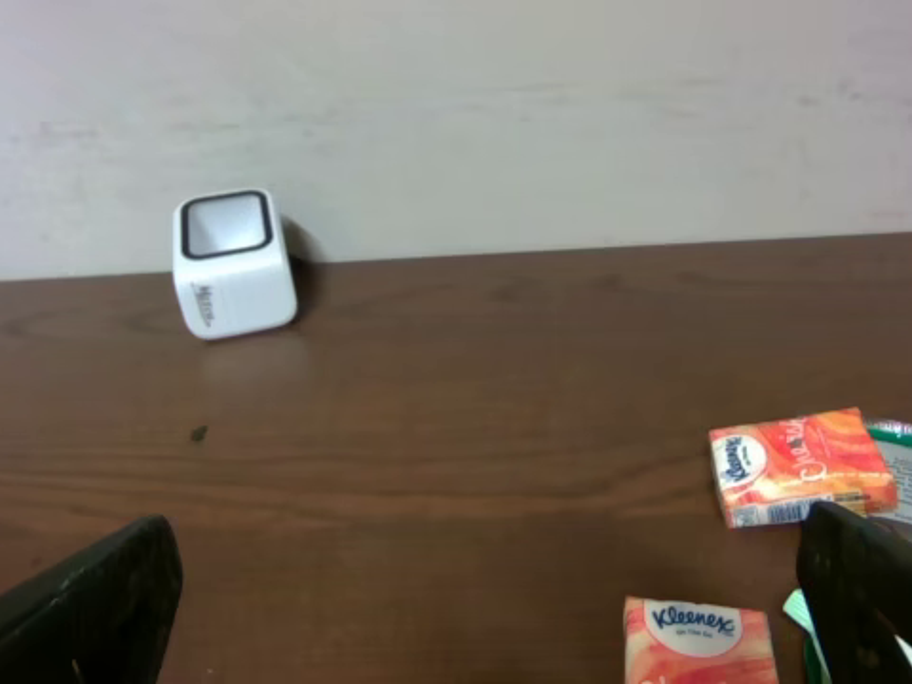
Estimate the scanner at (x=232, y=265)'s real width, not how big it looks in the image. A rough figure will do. I'd estimate 90 mm.
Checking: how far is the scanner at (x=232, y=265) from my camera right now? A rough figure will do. It's 480 mm away.
